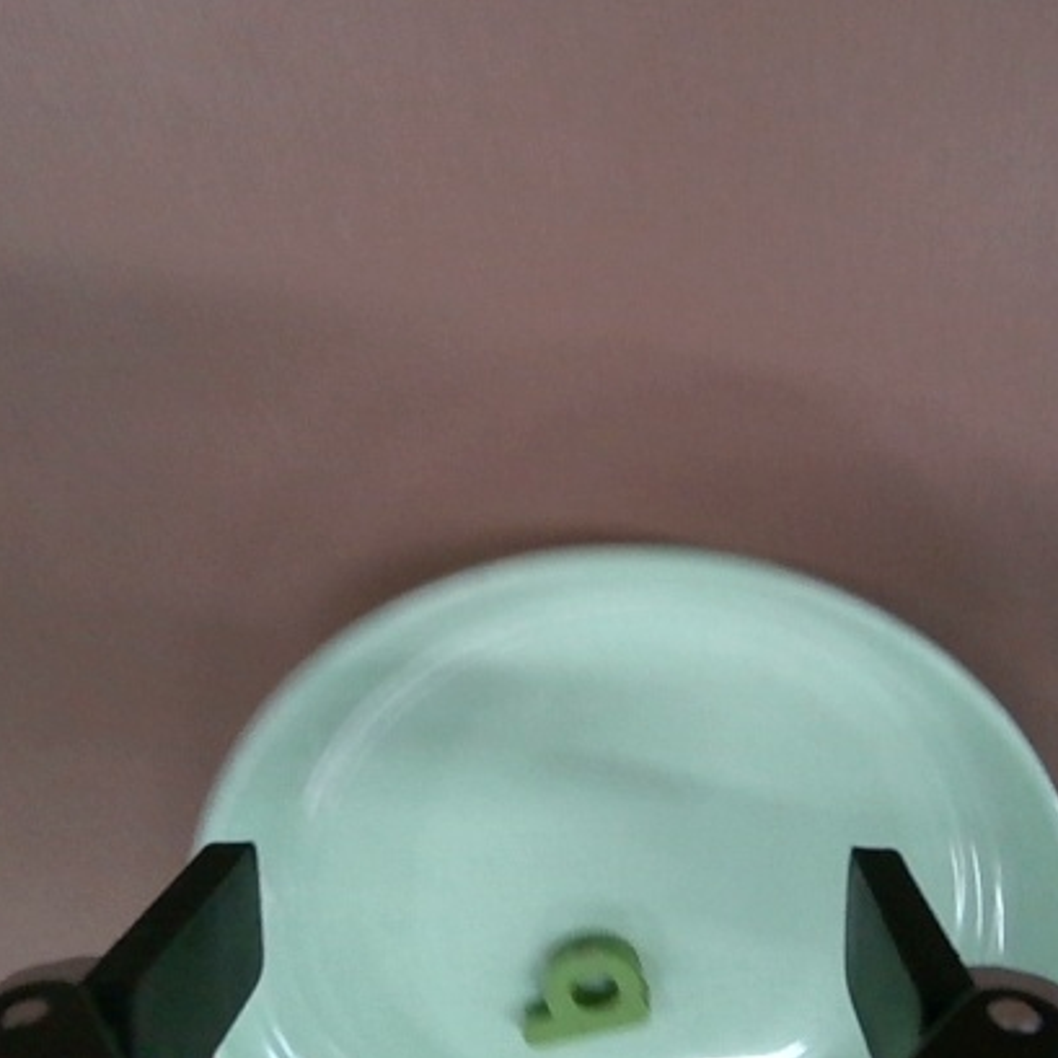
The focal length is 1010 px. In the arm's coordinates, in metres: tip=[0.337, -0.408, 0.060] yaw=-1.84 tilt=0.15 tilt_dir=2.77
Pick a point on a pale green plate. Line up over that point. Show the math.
Pale green plate: pixel (645, 746)
Going straight down, the gripper lands at: (575, 731)
Gap right in the image ≈ 0.016 m
Gap up in the image ≈ -0.004 m
Image right, in the arm's axes = (cos(yaw), sin(yaw)) = (cos(-1.84), sin(-1.84)) = (-0.266, -0.964)
Image up, in the arm's axes = (-sin(yaw), cos(yaw)) = (0.964, -0.266)
Move = gap right × image right + gap up × image up = 0.016 × (-0.266, -0.964) + (-0.004) × (0.964, -0.266) = (-0.008, -0.014) m
New position = tip + move = (0.337, -0.408) + (-0.008, -0.014) = (0.329, -0.422) m
Distance to move = √((-0.008)² + (-0.014)²) = 0.016 m
Already lined up (within 0.02 m)? 0.016 < 0.02, so yes
